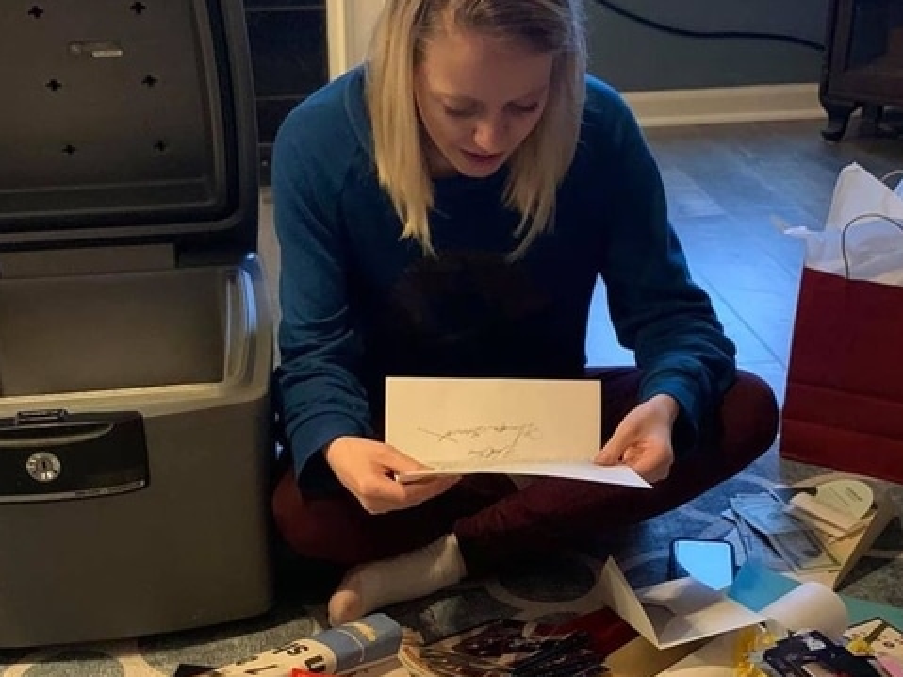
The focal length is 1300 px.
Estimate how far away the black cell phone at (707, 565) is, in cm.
135.2
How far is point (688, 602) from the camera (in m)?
1.20
